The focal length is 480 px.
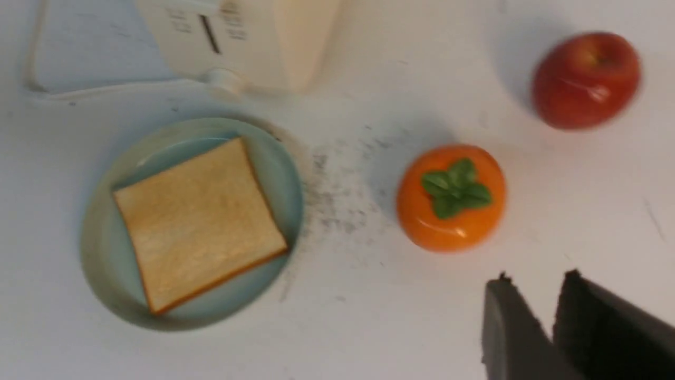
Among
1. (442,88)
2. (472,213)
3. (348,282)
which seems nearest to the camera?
(472,213)

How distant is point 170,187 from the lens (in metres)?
0.403

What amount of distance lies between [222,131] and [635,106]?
37.0cm

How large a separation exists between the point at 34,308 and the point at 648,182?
0.530 metres

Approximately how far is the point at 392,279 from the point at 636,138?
24.6 centimetres

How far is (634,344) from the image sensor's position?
0.267 feet

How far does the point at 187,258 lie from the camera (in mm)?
380

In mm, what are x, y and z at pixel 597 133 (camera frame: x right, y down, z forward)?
(219, -57, 423)

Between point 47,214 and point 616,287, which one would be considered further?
point 47,214

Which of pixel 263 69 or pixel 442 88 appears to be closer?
pixel 263 69

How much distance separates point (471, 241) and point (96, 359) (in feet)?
1.033

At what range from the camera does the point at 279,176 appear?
16.79 inches

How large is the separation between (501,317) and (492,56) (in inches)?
16.50

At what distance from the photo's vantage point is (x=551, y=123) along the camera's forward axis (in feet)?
1.335

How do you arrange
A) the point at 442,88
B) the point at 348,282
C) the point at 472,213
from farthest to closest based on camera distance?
the point at 442,88 → the point at 348,282 → the point at 472,213

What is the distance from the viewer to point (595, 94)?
1.186 ft

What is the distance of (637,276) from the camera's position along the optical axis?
1.234 feet

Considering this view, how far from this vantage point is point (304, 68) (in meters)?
0.409

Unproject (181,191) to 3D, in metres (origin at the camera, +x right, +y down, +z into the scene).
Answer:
(-0.139, -0.006, 0.401)

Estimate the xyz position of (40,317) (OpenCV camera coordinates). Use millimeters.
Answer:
(-260, 101, 406)

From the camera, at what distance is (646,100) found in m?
0.429

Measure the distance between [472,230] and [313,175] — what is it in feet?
0.513

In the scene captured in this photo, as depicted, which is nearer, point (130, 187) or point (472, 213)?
point (472, 213)
